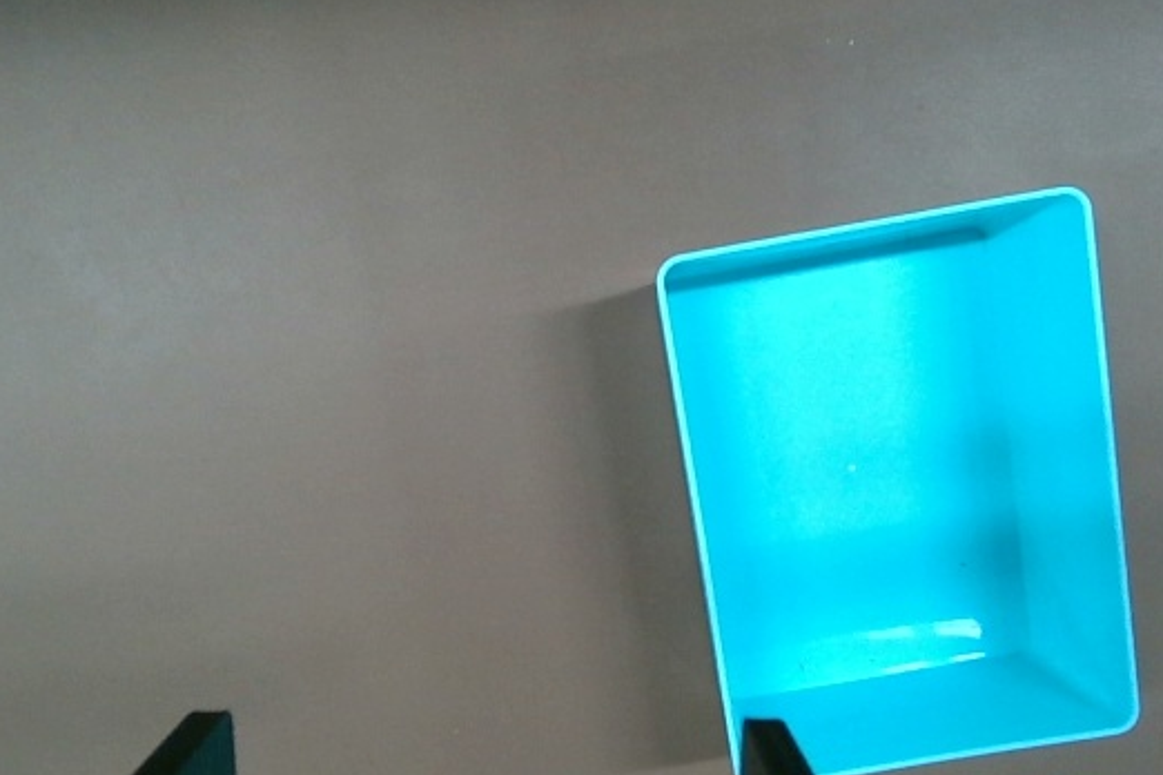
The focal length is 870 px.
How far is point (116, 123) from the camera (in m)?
0.561
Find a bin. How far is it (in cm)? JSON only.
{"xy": [892, 488], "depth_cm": 58.2}
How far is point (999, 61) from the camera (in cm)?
54.6
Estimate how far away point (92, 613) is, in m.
0.605
